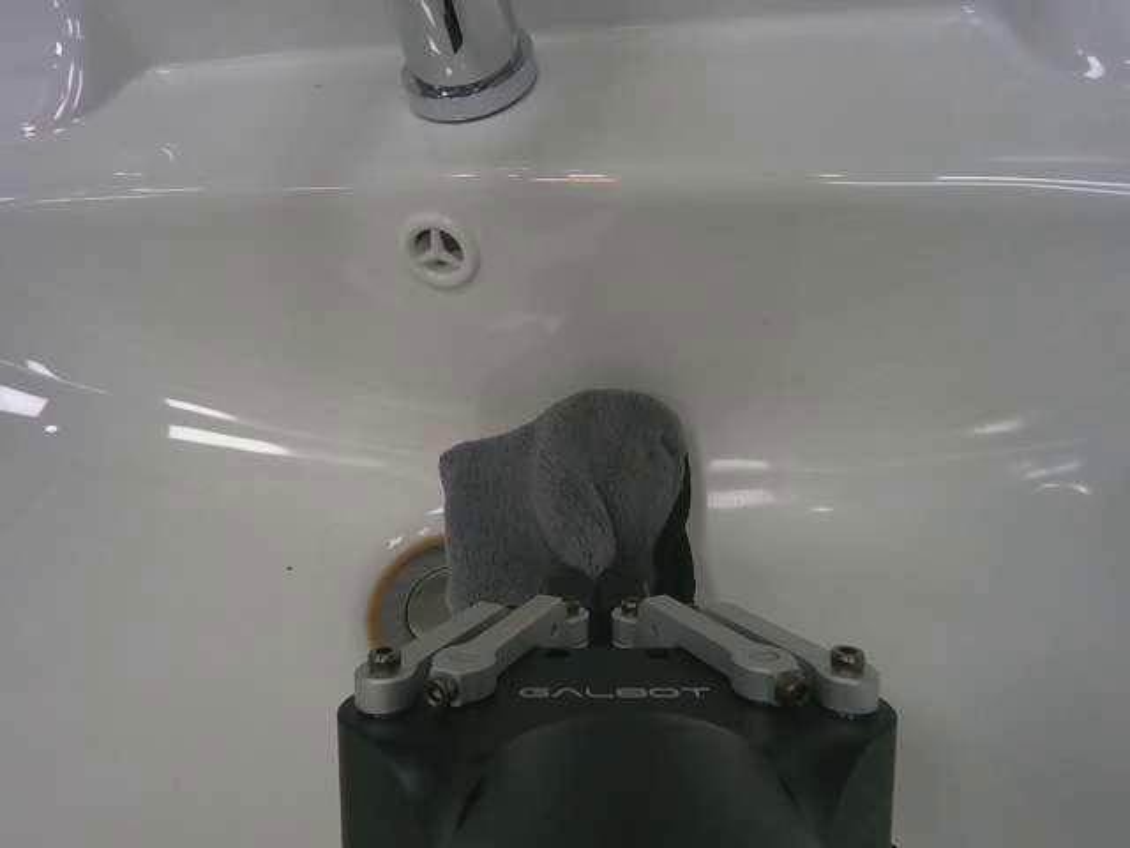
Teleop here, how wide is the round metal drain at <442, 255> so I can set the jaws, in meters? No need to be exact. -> The round metal drain at <442, 255>: about 0.03 meters.
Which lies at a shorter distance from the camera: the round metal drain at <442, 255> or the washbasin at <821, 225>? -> The washbasin is closest.
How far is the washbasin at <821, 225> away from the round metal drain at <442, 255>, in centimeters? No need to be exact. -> Estimated: 12 centimeters.
